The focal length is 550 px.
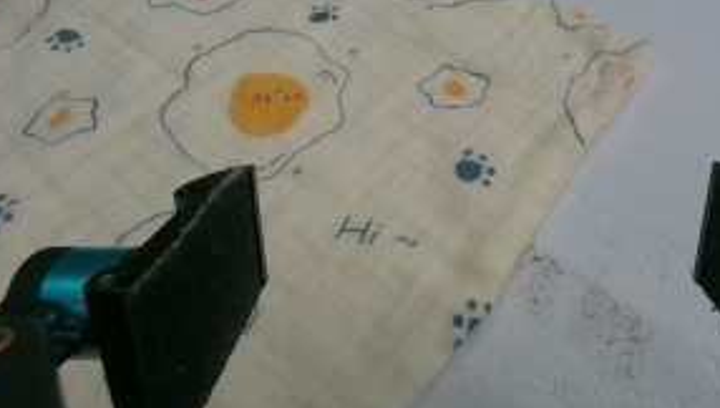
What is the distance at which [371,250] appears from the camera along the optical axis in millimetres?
180

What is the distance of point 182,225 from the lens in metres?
0.08

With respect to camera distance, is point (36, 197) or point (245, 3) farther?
point (245, 3)

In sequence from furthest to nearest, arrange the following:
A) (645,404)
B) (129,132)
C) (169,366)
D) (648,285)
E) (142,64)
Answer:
(142,64) > (129,132) > (648,285) > (645,404) > (169,366)

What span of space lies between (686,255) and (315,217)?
12.4 cm

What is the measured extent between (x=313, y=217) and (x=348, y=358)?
5.2 cm

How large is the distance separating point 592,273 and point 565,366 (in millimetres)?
34

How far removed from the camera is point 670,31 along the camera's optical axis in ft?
0.80

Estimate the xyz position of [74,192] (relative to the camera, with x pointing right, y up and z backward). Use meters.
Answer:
(-0.100, 0.004, -0.204)

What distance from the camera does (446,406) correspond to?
0.15 meters

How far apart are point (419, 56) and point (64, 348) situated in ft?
0.66

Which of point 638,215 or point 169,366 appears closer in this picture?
point 169,366

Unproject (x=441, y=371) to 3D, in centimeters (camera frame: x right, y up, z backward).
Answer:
(2.3, -4.7, -15.4)

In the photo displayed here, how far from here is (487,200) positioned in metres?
0.19

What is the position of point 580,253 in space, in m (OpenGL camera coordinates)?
(0.072, -0.016, -0.174)

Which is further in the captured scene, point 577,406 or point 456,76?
point 456,76

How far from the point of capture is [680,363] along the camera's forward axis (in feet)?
0.49

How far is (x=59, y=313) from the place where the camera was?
0.242 ft

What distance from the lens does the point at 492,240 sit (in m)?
0.18

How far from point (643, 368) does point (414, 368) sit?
0.07 m

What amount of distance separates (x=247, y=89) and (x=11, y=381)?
7.45 inches

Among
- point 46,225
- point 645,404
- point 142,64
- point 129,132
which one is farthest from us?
point 142,64

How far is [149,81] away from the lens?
0.791ft
